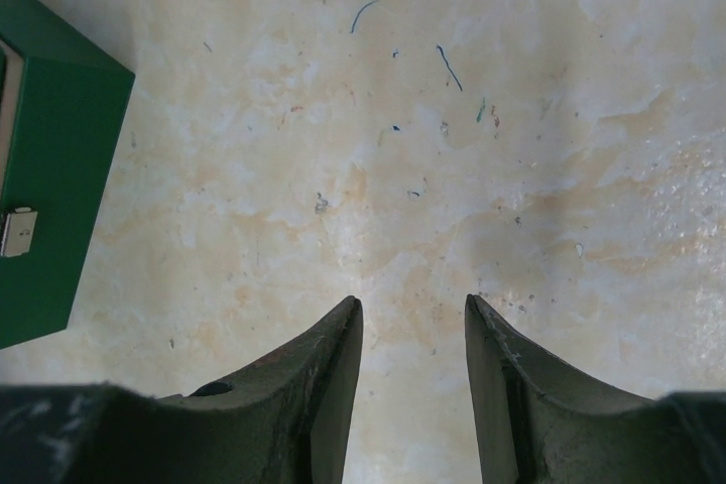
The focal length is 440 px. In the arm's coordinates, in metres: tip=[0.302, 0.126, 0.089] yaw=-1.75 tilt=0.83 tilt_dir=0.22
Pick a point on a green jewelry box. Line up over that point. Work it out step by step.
Green jewelry box: at (64, 85)
Spot straight below the gripper: (473, 269)
Offset right in the picture ≈ -0.234 m
Offset up in the picture ≈ 0.099 m
Picture right, in the arm's axes = (cos(yaw), sin(yaw)) = (cos(-1.75), sin(-1.75)) = (-0.178, -0.984)
Picture up, in the arm's axes = (-sin(yaw), cos(yaw)) = (0.984, -0.178)
Move = offset right * picture right + offset up * picture up = -0.234 * (-0.178, -0.984) + 0.099 * (0.984, -0.178) = (0.139, 0.213) m
Target = tip + move = (0.302, 0.126) + (0.139, 0.213) = (0.441, 0.339) m
Distance to move = sqrt(0.139^2 + 0.213^2) = 0.254 m
Lined up already (within 0.02 m)? 0.254 >= 0.02, so no
